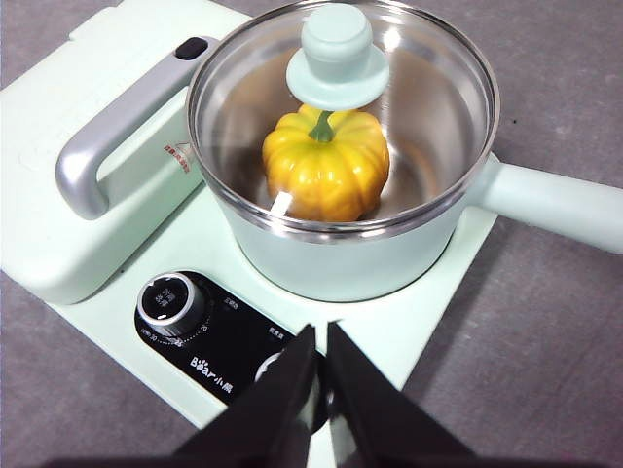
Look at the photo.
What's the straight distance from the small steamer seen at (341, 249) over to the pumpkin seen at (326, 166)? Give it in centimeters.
7

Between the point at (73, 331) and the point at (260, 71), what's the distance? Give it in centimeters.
23

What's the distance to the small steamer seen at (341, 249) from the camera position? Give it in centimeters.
20

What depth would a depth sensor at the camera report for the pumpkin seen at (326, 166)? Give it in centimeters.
26

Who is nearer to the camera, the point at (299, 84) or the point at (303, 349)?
point at (303, 349)

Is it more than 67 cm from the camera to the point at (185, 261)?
No

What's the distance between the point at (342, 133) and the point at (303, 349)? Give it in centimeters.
18

